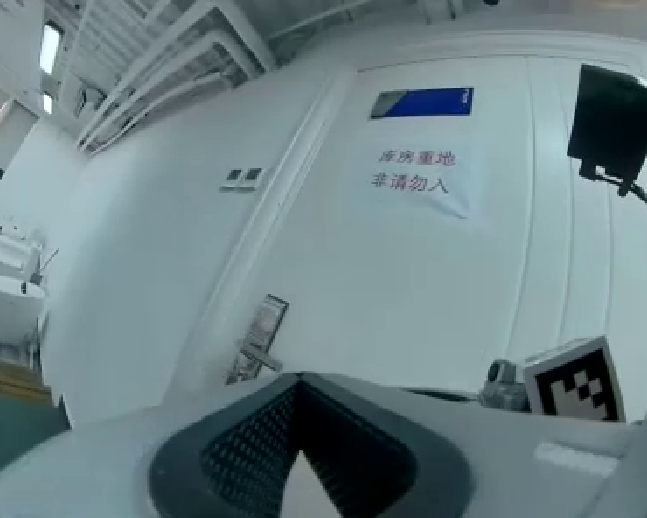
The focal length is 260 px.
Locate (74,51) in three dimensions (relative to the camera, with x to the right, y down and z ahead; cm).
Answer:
(-272.3, -235.9, 168.7)

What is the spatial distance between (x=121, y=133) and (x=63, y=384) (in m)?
3.288

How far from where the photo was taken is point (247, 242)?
74.3 centimetres

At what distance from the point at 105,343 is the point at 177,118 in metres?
1.809

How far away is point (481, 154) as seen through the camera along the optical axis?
54.8cm

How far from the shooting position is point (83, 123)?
3065 mm

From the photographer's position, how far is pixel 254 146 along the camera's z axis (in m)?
0.987

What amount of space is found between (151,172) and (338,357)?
177.3cm

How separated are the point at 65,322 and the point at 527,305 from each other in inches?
96.00

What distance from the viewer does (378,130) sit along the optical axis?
720mm

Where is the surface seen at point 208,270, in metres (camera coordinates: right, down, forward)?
(-0.368, 0.039, 0.799)

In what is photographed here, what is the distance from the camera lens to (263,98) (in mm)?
1160

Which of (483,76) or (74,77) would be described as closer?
(483,76)

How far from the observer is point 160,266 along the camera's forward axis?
95.9 cm

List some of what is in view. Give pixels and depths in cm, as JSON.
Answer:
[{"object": "handle", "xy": [256, 343], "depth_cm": 60.1}]

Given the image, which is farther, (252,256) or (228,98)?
(228,98)

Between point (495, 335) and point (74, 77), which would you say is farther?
point (74, 77)

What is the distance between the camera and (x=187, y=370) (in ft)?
2.176
